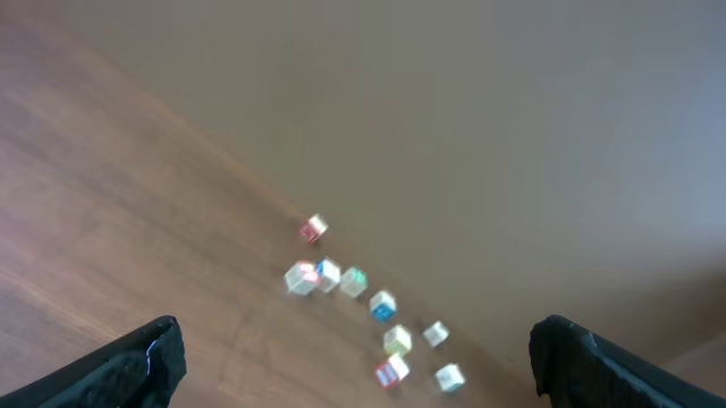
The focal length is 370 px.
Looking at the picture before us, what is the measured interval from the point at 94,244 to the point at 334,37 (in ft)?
1.315

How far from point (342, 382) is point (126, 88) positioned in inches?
18.76

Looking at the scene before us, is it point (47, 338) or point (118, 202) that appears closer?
point (47, 338)

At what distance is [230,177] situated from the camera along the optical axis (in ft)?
1.775

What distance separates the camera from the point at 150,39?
0.525 m

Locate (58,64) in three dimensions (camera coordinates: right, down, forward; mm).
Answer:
(-364, -168, 432)

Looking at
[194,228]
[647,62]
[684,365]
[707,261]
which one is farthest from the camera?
[684,365]

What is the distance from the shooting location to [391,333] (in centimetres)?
54.6

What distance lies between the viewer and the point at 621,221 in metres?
0.700

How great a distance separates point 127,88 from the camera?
0.501 m

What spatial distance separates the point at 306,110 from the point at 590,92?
0.453 m

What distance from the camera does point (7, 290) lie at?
0.243m

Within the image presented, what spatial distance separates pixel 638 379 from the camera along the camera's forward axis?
6.3 centimetres

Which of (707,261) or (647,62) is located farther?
(707,261)

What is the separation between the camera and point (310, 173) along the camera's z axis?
63.2 centimetres

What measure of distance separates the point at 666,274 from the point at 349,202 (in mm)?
687

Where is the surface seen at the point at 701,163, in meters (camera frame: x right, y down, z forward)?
(0.600, -0.074, 0.649)
